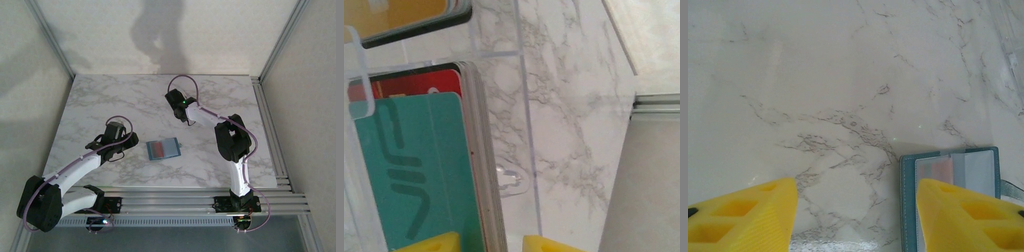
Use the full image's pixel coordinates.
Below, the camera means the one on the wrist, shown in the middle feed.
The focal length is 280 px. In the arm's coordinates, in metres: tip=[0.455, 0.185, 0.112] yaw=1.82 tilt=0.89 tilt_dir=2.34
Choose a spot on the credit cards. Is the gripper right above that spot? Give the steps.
Credit cards: at (419, 180)
Spot straight below the gripper: (492, 247)
Error right in the picture ≈ -0.019 m
Error up in the picture ≈ 0.023 m
Picture right, in the arm's axes = (cos(yaw), sin(yaw)) = (cos(1.82), sin(1.82)) = (-0.247, 0.969)
Picture up, in the arm's axes = (-sin(yaw), cos(yaw)) = (-0.969, -0.247)
Move = error right · picture right + error up · picture up = -0.019 · (-0.247, 0.969) + 0.023 · (-0.969, -0.247) = (-0.018, -0.024) m
New position = tip + move = (0.455, 0.185) + (-0.018, -0.024) = (0.437, 0.161) m
Length of the move = √((-0.018)² + (-0.024)²) = 0.030 m
Lined up (within 0.02 m)? 0.030 ≥ 0.02, so no
